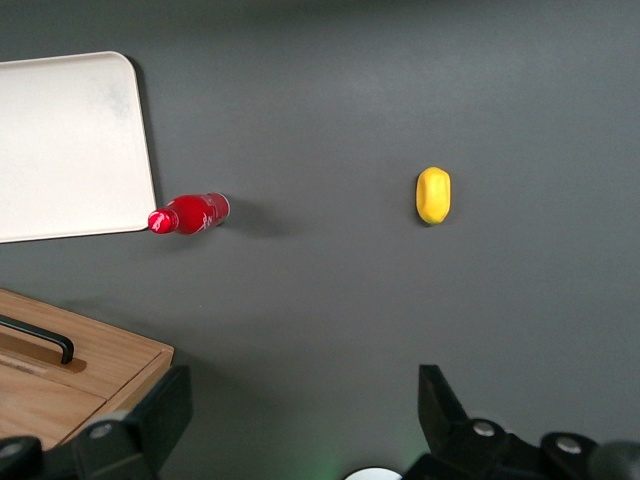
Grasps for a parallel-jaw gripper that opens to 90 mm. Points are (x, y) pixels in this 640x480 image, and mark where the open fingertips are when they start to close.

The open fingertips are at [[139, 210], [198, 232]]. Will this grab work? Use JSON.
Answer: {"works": true}

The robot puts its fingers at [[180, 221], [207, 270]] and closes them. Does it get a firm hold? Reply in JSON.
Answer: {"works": false, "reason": "finger_hits_object"}

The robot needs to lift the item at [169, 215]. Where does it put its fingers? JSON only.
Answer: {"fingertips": [[169, 186], [169, 250]]}

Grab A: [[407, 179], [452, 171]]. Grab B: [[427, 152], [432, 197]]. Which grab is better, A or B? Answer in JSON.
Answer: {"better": "A", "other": "finger_hits_object"}

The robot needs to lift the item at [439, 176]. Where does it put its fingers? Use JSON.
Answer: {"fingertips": [[409, 196], [451, 195]]}

